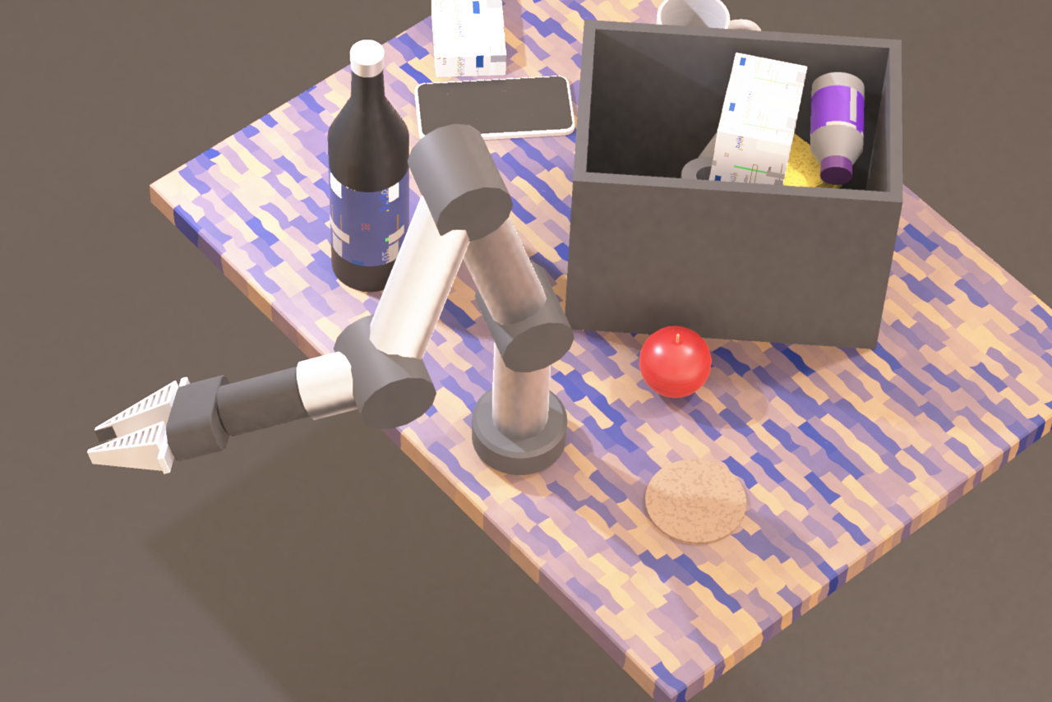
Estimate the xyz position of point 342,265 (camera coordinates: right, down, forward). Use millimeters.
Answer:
(-177, -83, 3207)

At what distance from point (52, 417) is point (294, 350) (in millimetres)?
308

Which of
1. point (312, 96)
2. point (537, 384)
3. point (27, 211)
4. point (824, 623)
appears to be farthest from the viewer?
point (27, 211)

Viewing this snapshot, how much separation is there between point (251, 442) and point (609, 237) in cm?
104.3

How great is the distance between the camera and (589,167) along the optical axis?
10.833 feet

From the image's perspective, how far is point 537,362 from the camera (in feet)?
9.749

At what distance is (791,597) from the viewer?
3.024 m

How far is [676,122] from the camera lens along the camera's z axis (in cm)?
324.1

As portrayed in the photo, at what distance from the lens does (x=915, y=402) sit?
3161 mm

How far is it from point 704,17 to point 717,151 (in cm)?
35.7

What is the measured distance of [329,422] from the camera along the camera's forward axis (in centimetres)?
404.5

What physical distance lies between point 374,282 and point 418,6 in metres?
1.314

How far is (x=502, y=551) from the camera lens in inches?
155.03

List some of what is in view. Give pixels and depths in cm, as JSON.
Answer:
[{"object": "coaster", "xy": [695, 501], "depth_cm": 308.0}, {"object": "box", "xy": [468, 38], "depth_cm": 338.6}]

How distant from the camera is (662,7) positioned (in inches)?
131.70

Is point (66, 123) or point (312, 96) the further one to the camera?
point (66, 123)

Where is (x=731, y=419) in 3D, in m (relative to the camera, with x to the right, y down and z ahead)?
(0.193, 0.065, 3.143)

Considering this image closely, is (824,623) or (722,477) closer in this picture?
(722,477)
